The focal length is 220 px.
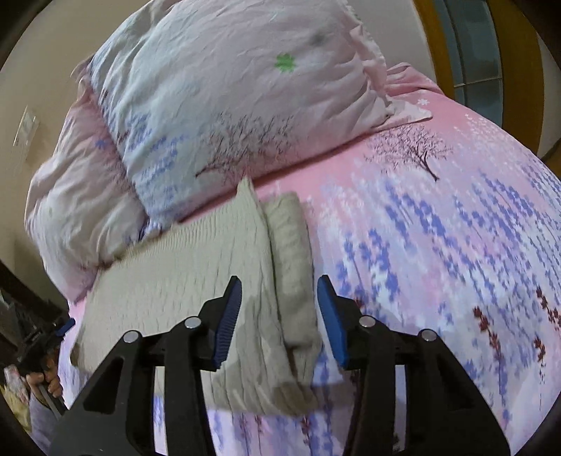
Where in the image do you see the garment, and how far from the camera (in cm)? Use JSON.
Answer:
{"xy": [196, 260], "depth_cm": 23.5}

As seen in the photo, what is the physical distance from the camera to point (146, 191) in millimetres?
282

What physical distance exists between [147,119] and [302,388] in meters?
0.32

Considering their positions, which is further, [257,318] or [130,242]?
[130,242]

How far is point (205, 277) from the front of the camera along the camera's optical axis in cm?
20.8

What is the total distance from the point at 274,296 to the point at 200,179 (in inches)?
7.45

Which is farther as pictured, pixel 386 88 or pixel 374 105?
pixel 386 88

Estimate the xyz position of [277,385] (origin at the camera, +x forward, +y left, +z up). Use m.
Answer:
(0.105, 0.001, -0.094)

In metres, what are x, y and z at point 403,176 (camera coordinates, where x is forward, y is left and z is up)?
(0.183, -0.122, 0.052)

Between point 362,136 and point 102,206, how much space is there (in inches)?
17.25

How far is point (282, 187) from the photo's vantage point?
0.835ft

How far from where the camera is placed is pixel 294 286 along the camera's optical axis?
144 mm

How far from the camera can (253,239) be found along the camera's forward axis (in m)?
0.19

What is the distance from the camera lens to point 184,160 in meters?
0.24

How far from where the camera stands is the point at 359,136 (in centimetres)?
25.4

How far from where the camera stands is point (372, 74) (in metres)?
0.23

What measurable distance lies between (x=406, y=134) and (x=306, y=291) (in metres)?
0.23

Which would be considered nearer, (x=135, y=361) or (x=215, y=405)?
(x=135, y=361)
